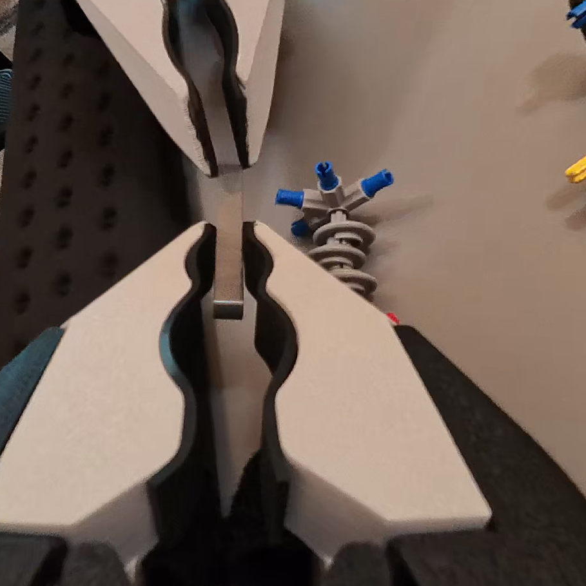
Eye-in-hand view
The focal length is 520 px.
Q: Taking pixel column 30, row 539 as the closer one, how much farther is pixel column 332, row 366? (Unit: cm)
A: 2.8
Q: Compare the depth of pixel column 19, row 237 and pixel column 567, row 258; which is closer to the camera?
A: pixel column 567, row 258
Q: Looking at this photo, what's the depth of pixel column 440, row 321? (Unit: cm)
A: 15.6
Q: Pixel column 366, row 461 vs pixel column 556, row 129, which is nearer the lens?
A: pixel column 366, row 461
